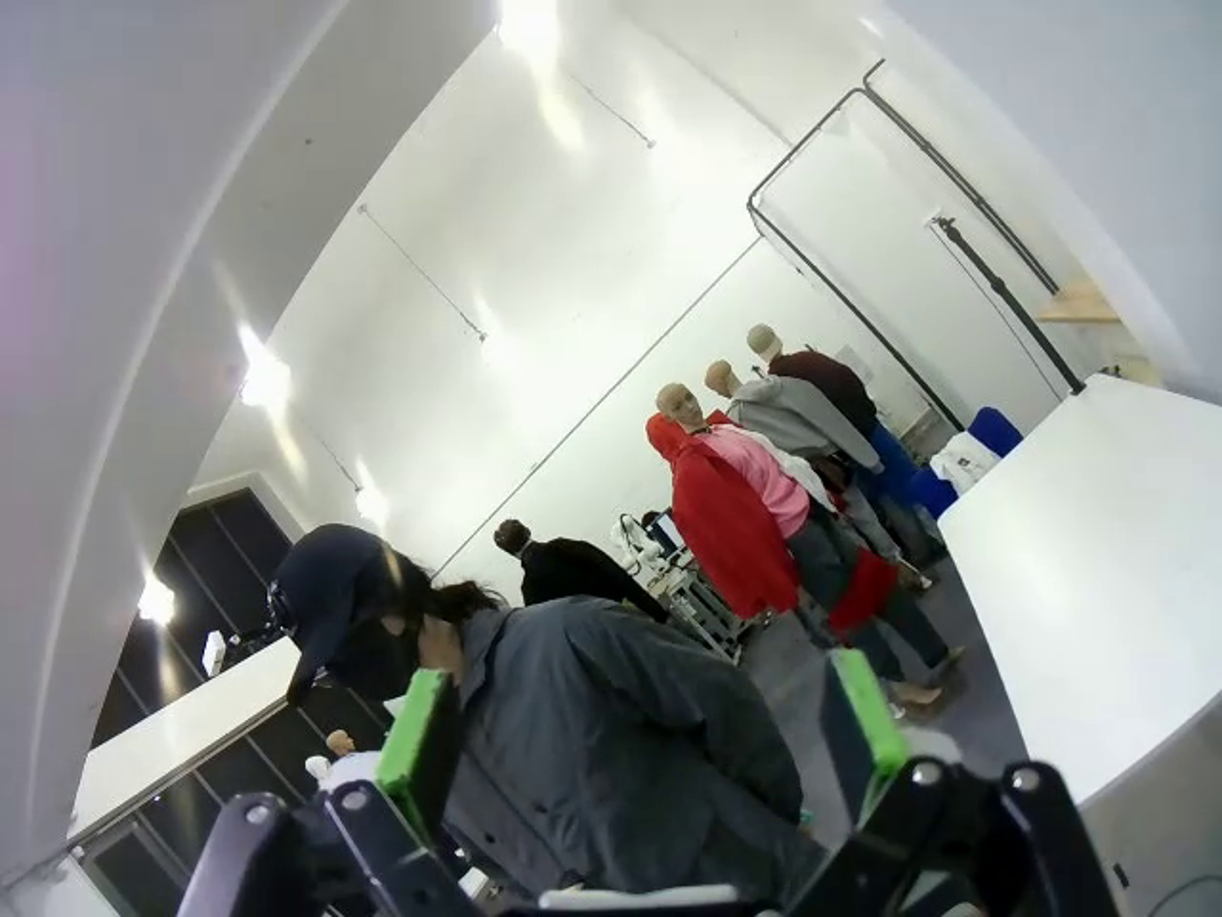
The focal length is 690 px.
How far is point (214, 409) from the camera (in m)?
1.81
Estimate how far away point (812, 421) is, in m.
3.33
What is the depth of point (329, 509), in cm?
658.7
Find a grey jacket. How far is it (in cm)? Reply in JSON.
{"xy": [783, 409], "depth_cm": 334.1}
